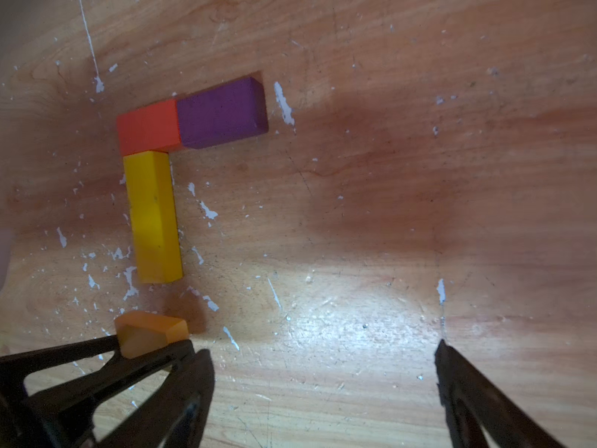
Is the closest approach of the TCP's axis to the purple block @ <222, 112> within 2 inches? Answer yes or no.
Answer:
No.
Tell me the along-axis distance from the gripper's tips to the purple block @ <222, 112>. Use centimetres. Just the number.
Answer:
10.7
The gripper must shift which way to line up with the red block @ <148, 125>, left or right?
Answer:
left
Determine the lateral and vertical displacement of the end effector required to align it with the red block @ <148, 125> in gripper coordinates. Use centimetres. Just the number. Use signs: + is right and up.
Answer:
(-12.8, 6.3)
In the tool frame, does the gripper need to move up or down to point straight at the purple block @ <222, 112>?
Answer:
up
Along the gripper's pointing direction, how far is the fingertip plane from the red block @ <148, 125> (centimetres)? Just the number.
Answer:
12.4
